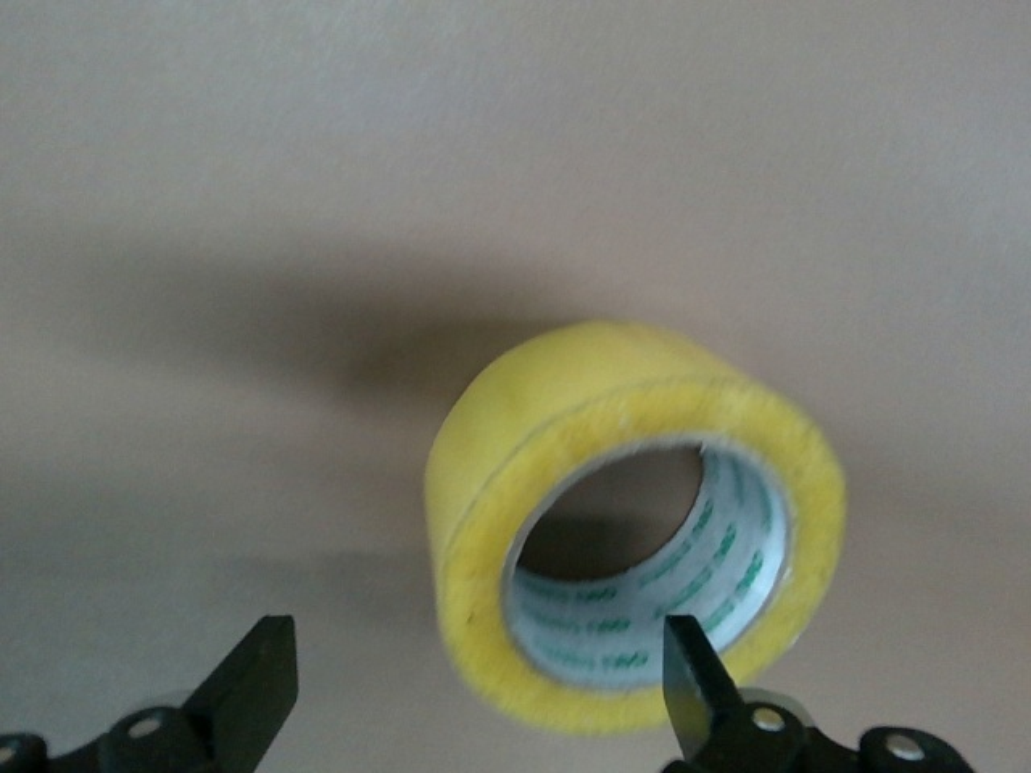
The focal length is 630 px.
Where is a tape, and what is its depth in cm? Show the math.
Location: (564, 653)
Edge pixels: (439, 429), (789, 644)
Apparent size = sqrt((789 - 439)^2 + (644 - 429)^2) = 411 px
Actual size ≈ 11.7 cm
Depth = focal length * actual size / apparent size = 630 * 11.7 / 411 = 17.9 cm
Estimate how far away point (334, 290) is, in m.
0.160
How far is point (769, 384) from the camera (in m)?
0.198
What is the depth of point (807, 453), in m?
0.153
